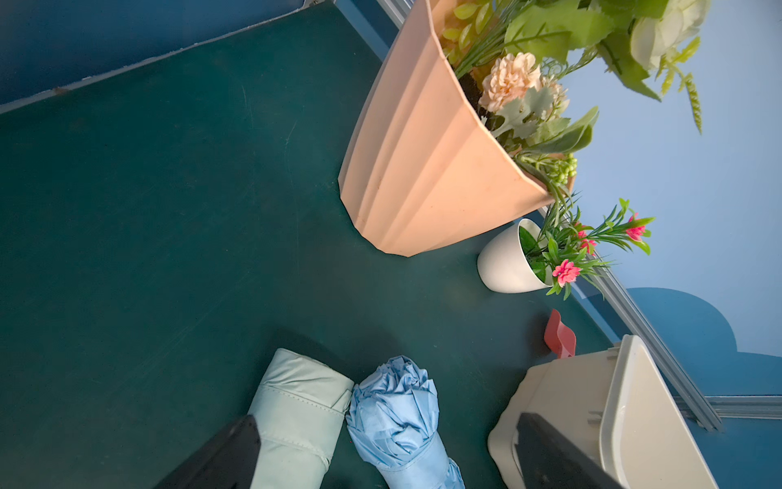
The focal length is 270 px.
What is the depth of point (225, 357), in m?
0.21
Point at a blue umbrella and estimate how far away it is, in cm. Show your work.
Position in the image: (395, 410)
Edge pixels: (354, 445), (438, 420)
Size in pixels = sqrt((438 - 354)**2 + (445 - 420)**2) = 88 px
Physical size ~ 7.2 cm
Depth = focal length * physical size / size in pixels = 270 * 7.2 / 88 = 22.1 cm
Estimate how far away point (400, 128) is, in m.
0.20
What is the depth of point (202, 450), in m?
0.07
